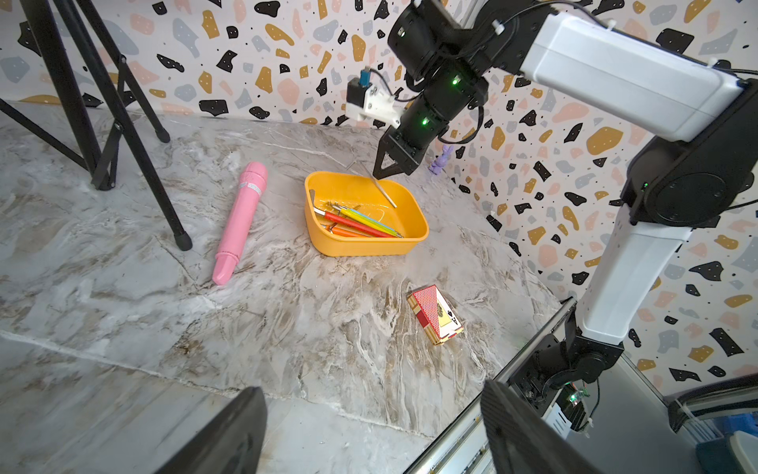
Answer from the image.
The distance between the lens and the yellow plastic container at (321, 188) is 21 in.
